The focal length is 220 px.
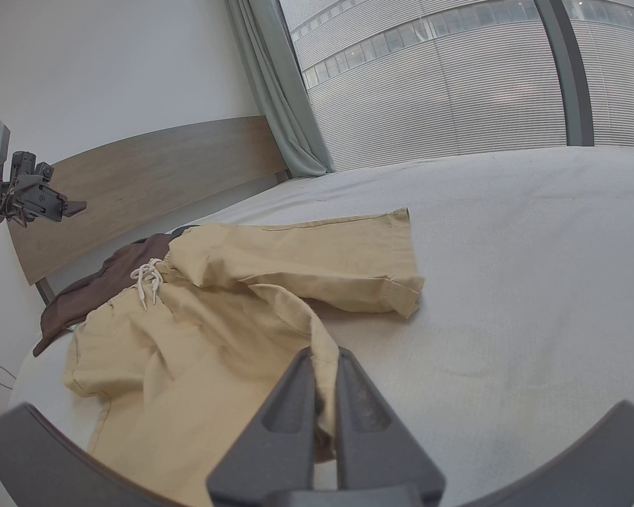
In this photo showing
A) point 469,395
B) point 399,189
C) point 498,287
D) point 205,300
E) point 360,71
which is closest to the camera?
point 469,395

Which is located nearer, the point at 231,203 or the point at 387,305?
the point at 387,305

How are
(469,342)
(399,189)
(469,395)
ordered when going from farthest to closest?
(399,189) > (469,342) > (469,395)

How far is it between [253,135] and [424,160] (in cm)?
96.7

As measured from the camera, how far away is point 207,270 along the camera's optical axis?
211 millimetres

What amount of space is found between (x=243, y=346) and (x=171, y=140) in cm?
111.5

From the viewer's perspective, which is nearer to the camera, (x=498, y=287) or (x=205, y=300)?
(x=498, y=287)

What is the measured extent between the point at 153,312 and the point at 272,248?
7.53 inches

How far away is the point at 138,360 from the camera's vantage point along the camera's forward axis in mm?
164

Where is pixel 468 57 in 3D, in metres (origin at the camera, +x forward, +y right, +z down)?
(0.605, 0.677, -0.855)

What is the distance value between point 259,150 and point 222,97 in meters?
0.398

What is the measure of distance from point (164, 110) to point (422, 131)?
51.27 inches

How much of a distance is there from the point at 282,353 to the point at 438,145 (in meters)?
1.136

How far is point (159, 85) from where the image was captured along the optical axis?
2.520ft

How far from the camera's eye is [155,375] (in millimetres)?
143

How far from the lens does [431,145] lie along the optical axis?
914mm

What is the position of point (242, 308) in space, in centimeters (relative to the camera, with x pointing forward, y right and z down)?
(18.2, -6.5, 4.8)

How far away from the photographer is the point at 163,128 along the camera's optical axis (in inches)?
32.94

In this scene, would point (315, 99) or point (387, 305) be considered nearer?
point (387, 305)

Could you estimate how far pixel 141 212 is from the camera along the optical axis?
2.559 ft

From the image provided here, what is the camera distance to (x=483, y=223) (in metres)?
0.220

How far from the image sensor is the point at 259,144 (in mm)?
1208

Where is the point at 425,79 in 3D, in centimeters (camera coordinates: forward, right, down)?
(76.7, 51.4, -81.0)
